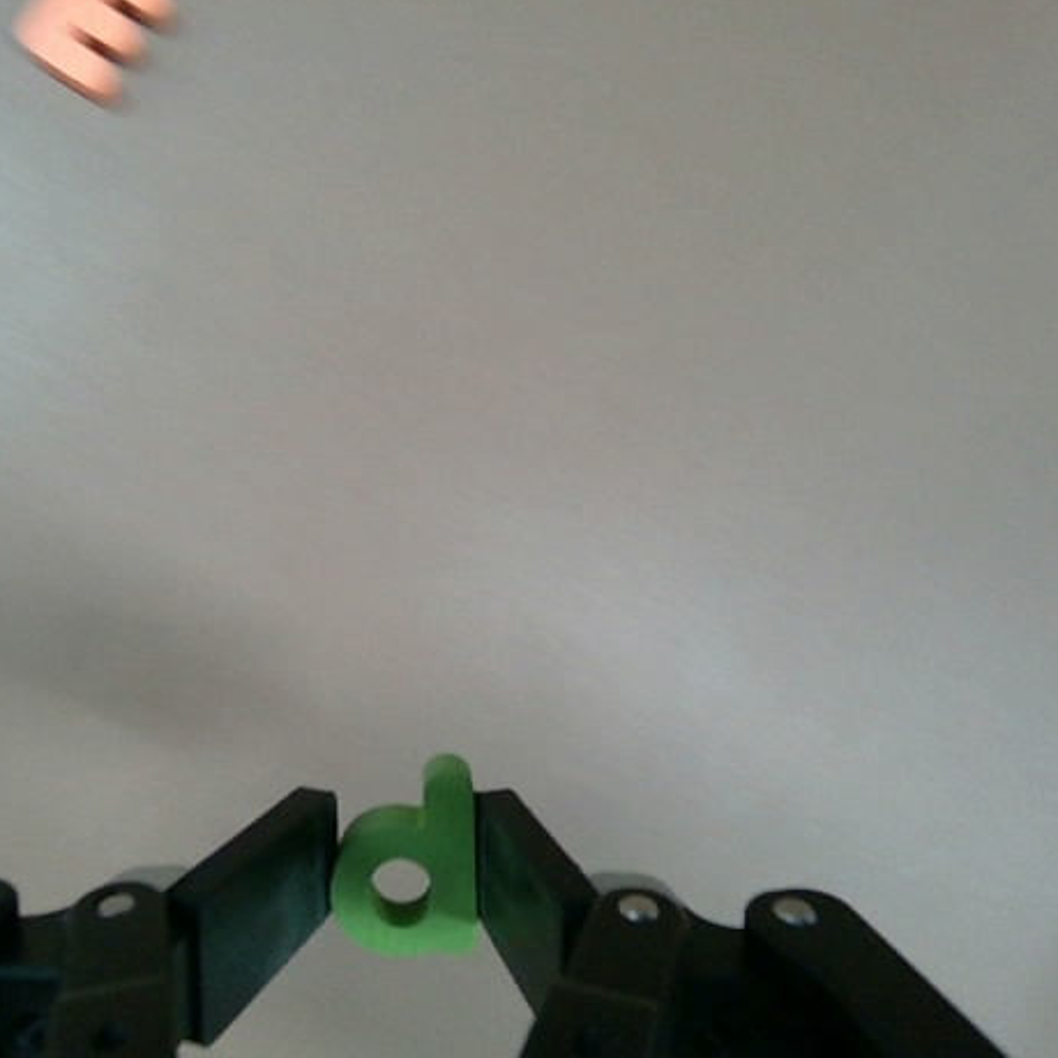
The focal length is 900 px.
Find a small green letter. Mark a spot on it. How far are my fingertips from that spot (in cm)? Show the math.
Where the fingertips would meet: pixel (405, 852), depth ≈ 16.4 cm
Small green letter: pixel (432, 837), depth ≈ 14.3 cm
Forward = object depth - fingertip depth = 14.3 - 16.4 = -2.1 cm
Right of the fingertips ≈ 0.6 cm
Down from the fingertips ≈ -1.1 cm
Total distance = sqrt(forward^2 + right^2 + down^2) = sqrt((-2.1)^2 + 0.6^2 + (-1.1)^2) = 2.4 cm
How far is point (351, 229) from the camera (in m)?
0.234
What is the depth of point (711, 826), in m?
0.262
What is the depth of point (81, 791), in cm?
22.1
